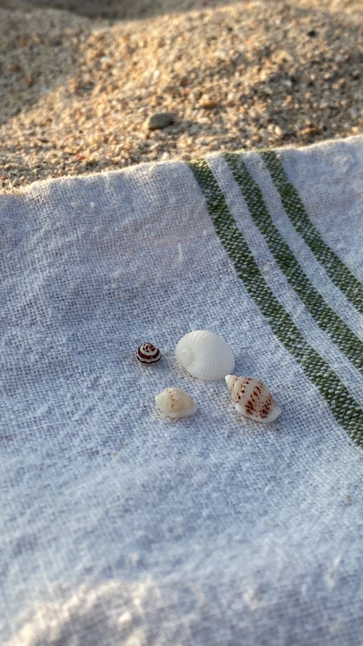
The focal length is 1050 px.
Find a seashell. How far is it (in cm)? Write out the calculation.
Location: (205, 355)
Edges: (178, 342), (233, 369)
Size in the image = sqrt((233 - 178)**2 + (369 - 342)**2) = 61 px
Real size ~ 1.5 cm
Depth = focal length * real size / size in the image = 1050 * 1.5 / 61 = 25.8 cm
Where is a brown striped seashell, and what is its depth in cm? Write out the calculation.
Location: (253, 398)
Edges: (227, 375), (275, 419)
Size in the image = sqrt((275 - 227)**2 + (419 - 375)**2) = 65 px
Real size ~ 1.6 cm
Depth = focal length * real size / size in the image = 1050 * 1.6 / 65 = 25.8 cm
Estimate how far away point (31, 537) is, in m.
0.22
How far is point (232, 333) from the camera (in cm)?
27.7
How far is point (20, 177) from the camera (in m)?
0.32
